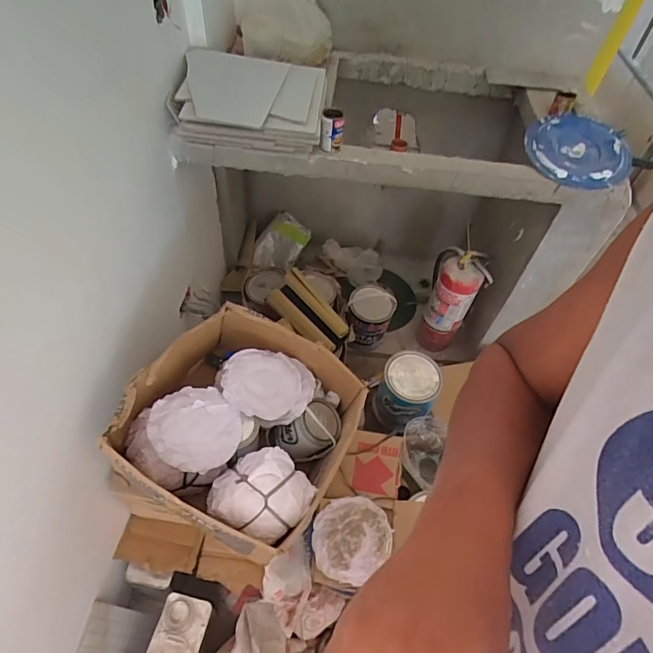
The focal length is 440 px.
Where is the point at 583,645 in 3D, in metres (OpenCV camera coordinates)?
(0.124, 0.153, 0.209)

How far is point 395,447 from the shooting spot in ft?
3.486

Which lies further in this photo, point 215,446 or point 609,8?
point 609,8

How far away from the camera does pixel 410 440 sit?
3.576 feet

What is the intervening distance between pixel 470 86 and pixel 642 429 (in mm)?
1454

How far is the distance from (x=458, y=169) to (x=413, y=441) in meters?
0.669

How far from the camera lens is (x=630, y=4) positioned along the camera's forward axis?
1.200 meters

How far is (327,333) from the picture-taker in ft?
4.757

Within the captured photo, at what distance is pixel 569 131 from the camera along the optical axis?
108.6 cm

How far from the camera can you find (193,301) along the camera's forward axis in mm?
1300

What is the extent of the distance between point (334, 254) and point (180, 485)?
1.244 m

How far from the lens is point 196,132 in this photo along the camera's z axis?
0.964 metres

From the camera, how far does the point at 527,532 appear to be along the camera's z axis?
0.257 m

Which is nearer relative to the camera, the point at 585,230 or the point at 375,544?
the point at 375,544

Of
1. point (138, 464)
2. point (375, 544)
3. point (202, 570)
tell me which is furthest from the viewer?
point (202, 570)

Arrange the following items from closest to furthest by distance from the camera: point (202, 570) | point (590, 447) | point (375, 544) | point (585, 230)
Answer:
1. point (590, 447)
2. point (375, 544)
3. point (202, 570)
4. point (585, 230)

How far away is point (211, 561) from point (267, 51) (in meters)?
1.382

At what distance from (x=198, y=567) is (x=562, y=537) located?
1.014m

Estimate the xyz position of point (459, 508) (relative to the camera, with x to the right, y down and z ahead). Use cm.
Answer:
(8.0, 11.0, 26.3)

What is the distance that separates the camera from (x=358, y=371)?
171.2cm

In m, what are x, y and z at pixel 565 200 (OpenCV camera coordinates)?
(0.594, -0.315, 1.084)

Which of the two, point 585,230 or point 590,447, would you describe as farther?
point 585,230

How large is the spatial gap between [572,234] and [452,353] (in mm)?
648
